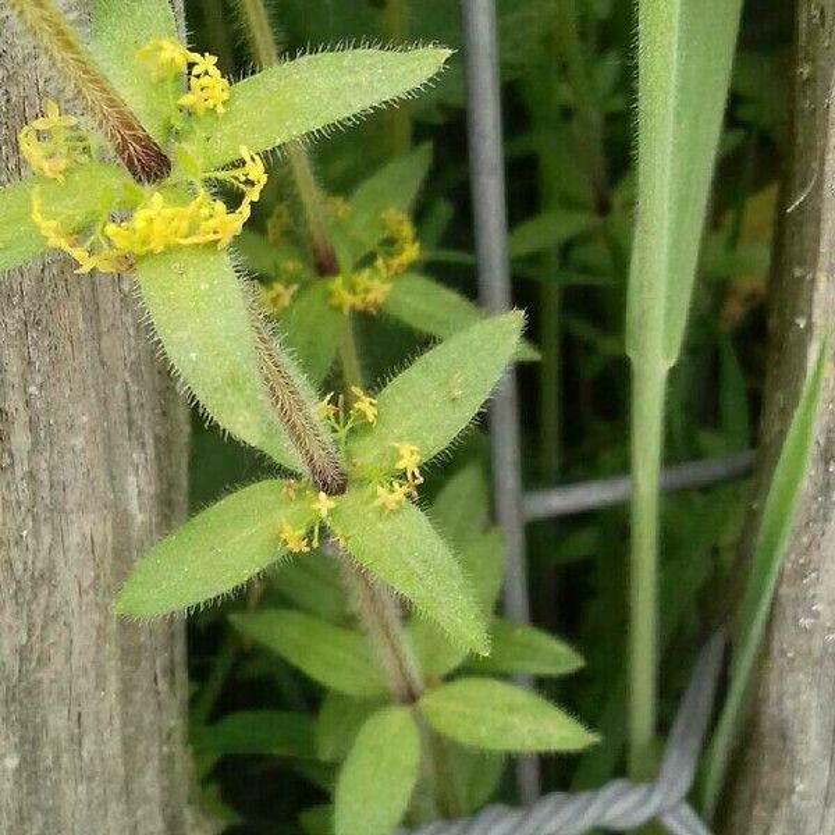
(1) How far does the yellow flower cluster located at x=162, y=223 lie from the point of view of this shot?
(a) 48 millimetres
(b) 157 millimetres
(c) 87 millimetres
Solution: b
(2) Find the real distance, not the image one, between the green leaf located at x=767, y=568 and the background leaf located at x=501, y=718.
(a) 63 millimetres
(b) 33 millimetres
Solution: b
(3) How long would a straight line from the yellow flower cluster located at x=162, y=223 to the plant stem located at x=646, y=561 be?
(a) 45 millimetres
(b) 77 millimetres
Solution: b
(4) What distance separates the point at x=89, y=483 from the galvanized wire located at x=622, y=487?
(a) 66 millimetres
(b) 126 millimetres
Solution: a
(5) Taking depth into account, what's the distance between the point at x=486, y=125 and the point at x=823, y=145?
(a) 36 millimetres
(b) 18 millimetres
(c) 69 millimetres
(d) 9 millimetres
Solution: a
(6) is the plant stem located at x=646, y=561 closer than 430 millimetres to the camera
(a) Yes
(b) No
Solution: a
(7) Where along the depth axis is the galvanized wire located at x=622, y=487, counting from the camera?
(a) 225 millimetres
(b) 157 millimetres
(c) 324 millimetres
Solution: a
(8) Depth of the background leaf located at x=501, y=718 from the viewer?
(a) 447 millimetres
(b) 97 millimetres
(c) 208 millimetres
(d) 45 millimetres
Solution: c
